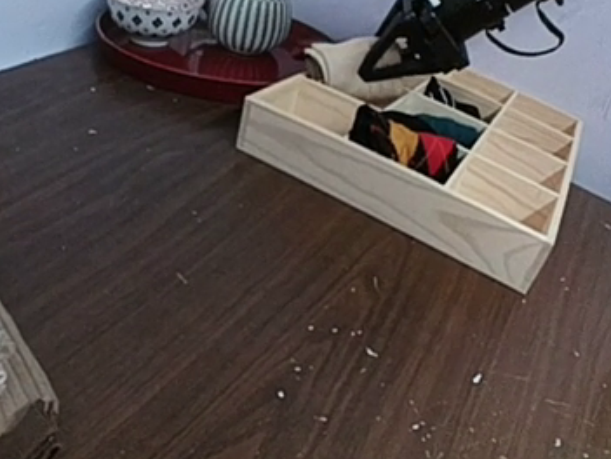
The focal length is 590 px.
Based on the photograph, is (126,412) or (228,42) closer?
(126,412)

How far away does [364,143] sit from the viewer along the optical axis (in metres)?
0.450

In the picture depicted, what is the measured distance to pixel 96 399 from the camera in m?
0.270

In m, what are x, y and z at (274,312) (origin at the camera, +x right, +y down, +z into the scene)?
(-0.019, 0.050, 0.351)

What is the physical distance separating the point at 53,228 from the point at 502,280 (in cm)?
32.5

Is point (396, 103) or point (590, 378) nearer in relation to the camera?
point (590, 378)

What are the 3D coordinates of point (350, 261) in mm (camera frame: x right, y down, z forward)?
(32, 23, 410)

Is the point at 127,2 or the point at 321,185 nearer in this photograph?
the point at 321,185

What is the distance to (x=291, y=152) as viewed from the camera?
0.475m

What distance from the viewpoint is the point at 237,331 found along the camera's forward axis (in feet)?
1.089

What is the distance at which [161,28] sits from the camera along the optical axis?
60.9cm

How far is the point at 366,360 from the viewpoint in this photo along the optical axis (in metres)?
0.335

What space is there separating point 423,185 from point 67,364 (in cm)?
27.6

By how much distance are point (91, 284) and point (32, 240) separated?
56 millimetres

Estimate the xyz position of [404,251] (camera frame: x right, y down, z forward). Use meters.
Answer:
(0.074, 0.016, 0.434)

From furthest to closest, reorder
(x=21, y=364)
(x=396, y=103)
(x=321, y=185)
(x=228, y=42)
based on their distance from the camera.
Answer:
(x=228, y=42) > (x=396, y=103) > (x=321, y=185) > (x=21, y=364)

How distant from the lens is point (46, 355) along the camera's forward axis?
0.283m

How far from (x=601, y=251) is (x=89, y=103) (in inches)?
19.68

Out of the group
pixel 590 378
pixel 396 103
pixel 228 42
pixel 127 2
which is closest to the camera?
pixel 590 378

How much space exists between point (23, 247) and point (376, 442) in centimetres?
24.3

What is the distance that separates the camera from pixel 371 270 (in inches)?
15.99

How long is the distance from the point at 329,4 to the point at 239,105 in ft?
0.899

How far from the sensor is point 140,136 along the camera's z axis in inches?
19.02
